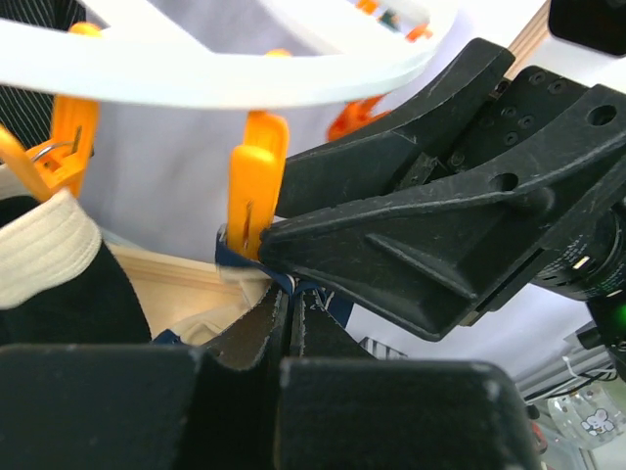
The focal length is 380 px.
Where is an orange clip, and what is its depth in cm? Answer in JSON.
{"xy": [257, 161], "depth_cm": 10.9}
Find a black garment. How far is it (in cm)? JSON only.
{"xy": [24, 110], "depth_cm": 35.6}
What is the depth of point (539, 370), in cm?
70.2
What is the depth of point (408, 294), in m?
0.145
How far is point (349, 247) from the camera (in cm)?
12.5
